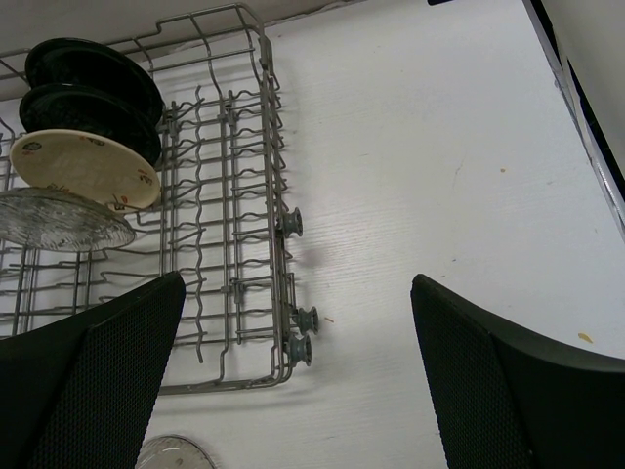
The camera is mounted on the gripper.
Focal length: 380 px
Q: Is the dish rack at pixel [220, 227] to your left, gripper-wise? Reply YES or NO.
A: YES
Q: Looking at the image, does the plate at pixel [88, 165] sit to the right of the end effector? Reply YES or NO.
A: NO
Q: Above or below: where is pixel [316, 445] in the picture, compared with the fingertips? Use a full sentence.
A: In the picture, pixel [316, 445] is below the fingertips.
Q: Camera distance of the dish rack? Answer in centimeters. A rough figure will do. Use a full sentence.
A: The distance between the lens and the dish rack is 47 centimeters.
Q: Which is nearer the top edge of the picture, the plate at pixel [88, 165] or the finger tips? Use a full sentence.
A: The plate at pixel [88, 165] is nearer the top of the picture than the finger tips.
